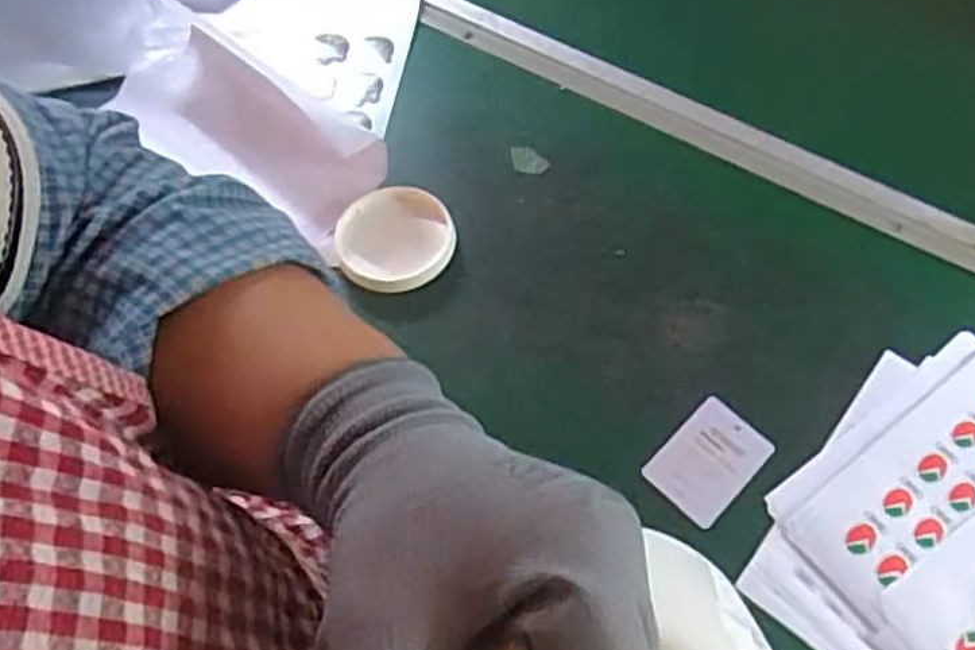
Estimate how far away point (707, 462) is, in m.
0.509
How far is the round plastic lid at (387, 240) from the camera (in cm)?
58.1
